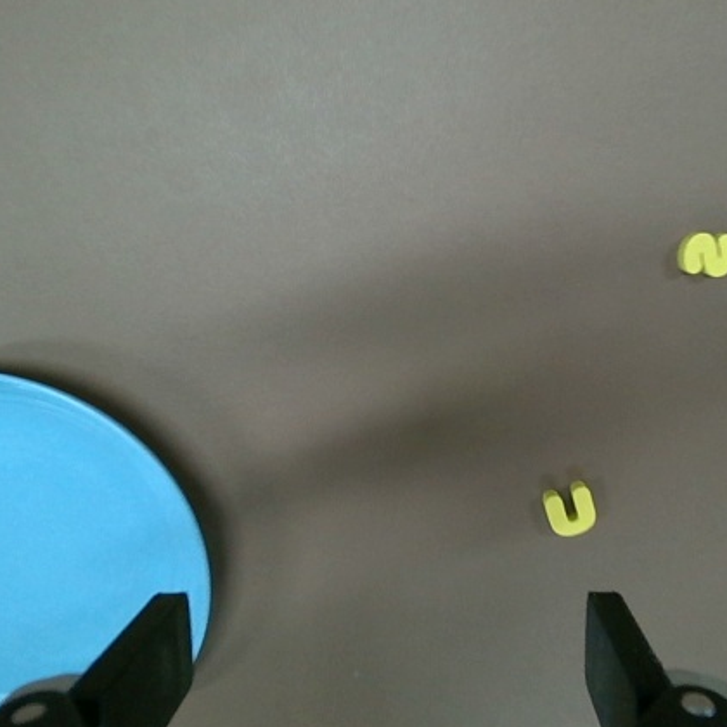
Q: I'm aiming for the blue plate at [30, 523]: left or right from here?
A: Left
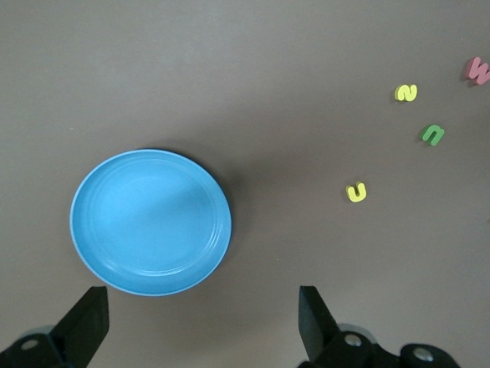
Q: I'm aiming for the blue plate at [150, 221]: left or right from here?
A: Left
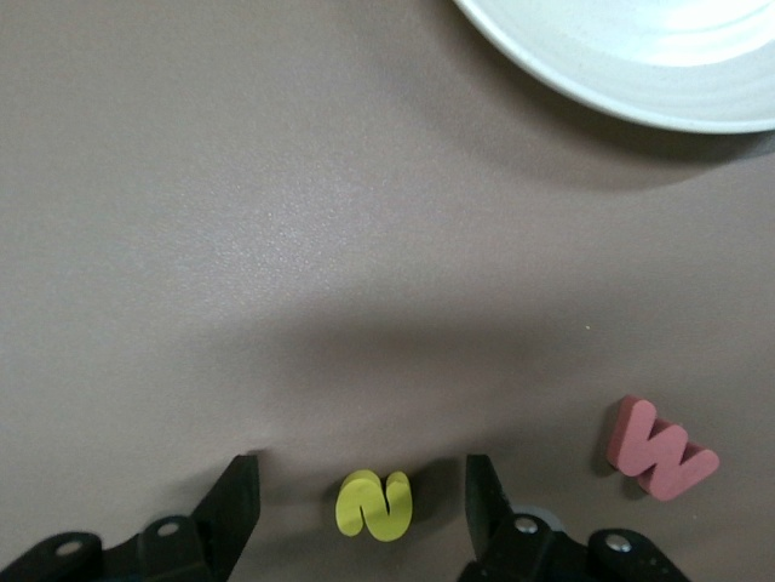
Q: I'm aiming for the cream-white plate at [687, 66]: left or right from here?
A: Right
